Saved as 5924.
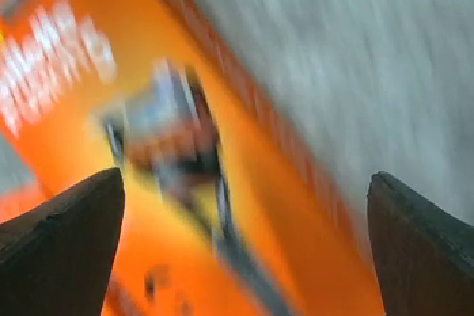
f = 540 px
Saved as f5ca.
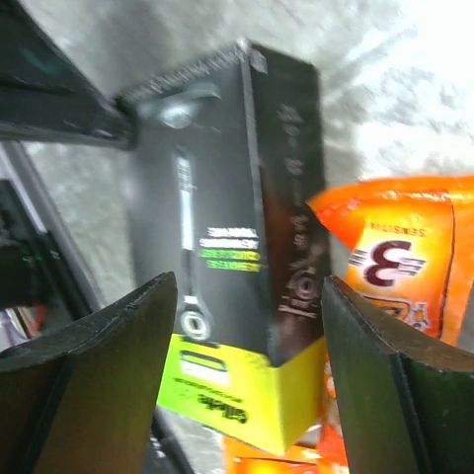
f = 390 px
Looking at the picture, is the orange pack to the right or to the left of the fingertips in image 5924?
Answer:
Left
